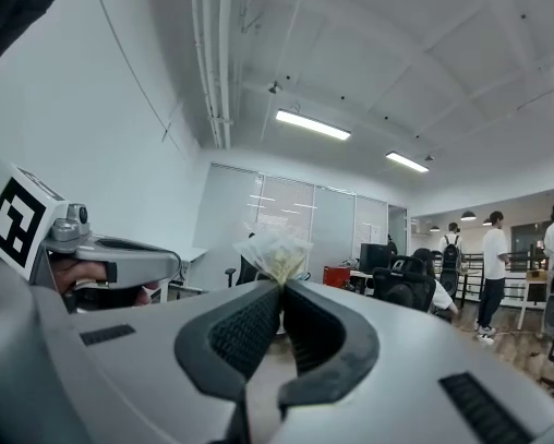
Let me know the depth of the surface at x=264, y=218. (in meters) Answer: 3.22 m
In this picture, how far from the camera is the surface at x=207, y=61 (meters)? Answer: 1.18 m
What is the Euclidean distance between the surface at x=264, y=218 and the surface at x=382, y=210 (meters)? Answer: 3.07 m
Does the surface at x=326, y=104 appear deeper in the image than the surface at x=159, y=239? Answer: yep
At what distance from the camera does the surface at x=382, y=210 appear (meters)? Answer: 3.84 m
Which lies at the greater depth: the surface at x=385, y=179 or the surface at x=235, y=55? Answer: the surface at x=385, y=179
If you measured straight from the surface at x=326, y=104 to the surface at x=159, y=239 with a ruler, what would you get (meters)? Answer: 3.53 m
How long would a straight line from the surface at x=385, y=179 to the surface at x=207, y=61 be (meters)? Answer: 4.71 m
